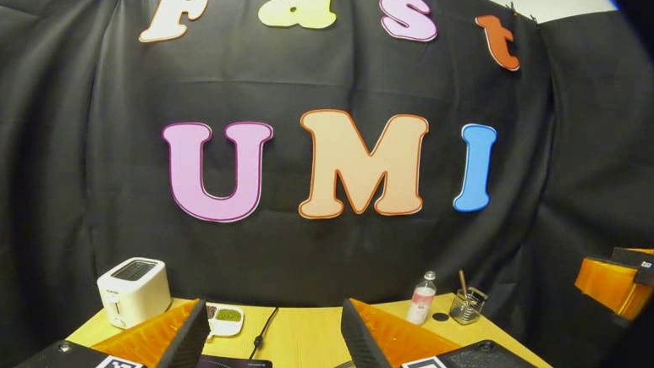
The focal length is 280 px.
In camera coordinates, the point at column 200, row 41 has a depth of 615 mm.
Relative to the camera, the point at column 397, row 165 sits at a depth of 698 mm.
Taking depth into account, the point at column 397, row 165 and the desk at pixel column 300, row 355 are 585 mm apart.
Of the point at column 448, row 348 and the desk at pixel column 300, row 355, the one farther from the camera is the desk at pixel column 300, row 355.
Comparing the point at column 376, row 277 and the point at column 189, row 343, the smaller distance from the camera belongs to the point at column 189, row 343.
